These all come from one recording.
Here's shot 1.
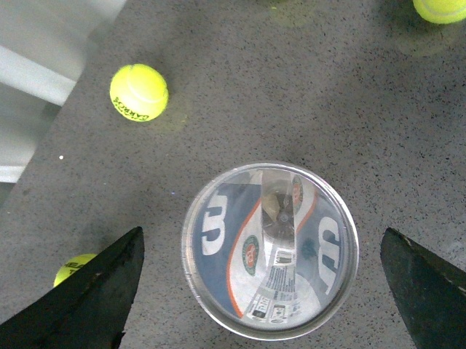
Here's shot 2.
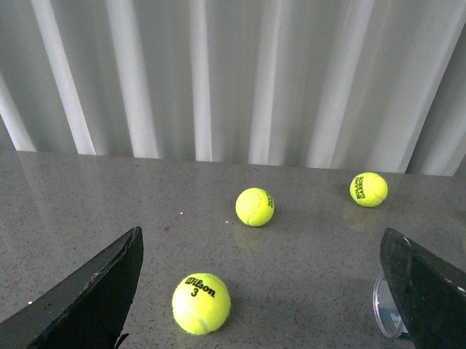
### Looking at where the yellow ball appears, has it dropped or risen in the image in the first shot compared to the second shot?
Risen.

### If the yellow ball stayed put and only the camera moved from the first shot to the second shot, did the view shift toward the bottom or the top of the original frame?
The top.

